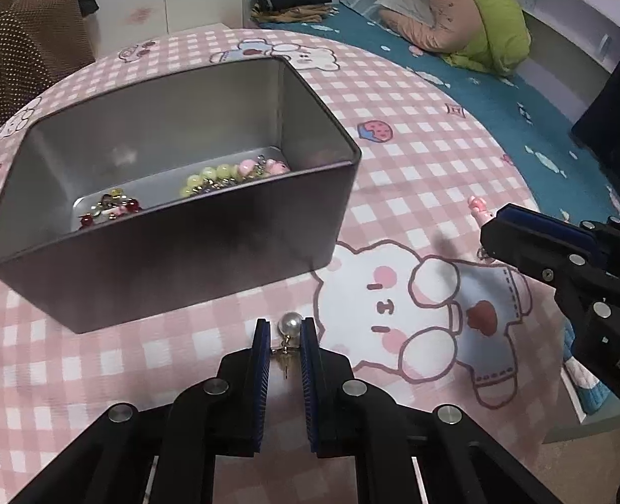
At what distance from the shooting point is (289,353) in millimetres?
131

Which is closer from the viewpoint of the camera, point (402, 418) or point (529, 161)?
point (402, 418)

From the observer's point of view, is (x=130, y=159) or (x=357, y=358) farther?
(x=130, y=159)

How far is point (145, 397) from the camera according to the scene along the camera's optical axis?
111 millimetres

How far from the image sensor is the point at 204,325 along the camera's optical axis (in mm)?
133

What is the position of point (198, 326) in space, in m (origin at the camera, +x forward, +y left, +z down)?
(0.133, 0.050, 0.034)

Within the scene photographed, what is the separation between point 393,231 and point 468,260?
0.049m

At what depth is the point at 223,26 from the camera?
1157 millimetres

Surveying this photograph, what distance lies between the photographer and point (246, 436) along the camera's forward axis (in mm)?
66

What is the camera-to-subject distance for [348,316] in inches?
5.64

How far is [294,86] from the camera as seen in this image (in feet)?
0.444

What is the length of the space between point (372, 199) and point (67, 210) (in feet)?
0.622

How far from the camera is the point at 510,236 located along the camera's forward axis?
113mm

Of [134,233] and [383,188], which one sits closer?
[134,233]

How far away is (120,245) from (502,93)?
1.423 meters

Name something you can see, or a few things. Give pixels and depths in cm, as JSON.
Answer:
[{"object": "pearl earring", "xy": [290, 325], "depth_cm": 13.4}, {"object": "grey metal tin", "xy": [166, 235], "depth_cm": 9.1}]

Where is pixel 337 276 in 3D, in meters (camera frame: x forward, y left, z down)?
(0.154, -0.014, 0.012)

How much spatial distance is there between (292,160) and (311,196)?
8.0cm
